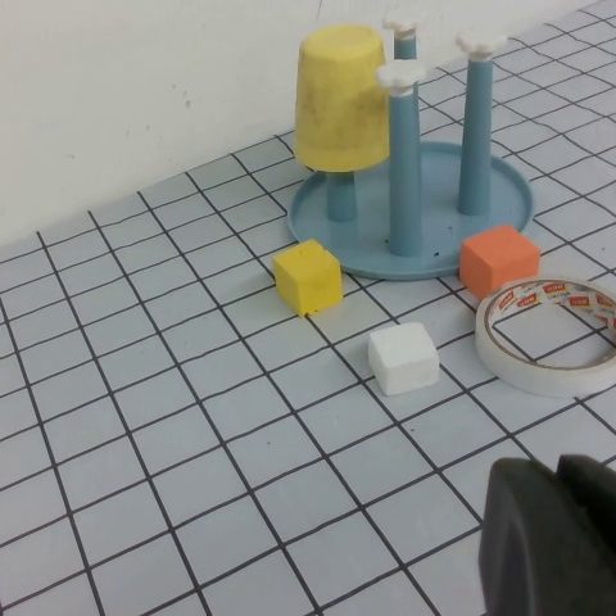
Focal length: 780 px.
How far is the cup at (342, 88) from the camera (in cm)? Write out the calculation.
Physical size ≈ 10.1 cm
Edges: (342, 25), (342, 172)
Size in pixels = 172 - 25 = 147 px
Depth = focal length * physical size / size in pixels = 780 * 10.1 / 147 = 53.6 cm
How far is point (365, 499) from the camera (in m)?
0.42
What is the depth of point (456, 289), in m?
0.55
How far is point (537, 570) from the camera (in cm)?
8.2
